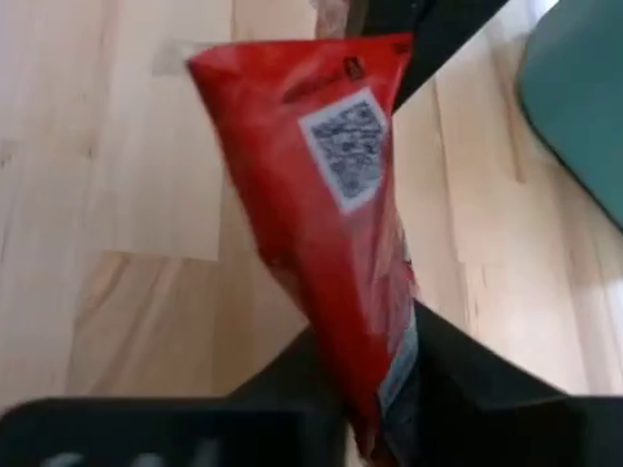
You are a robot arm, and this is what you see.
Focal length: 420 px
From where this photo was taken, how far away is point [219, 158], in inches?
7.1 in.
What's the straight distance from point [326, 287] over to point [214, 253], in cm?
11.2 cm.
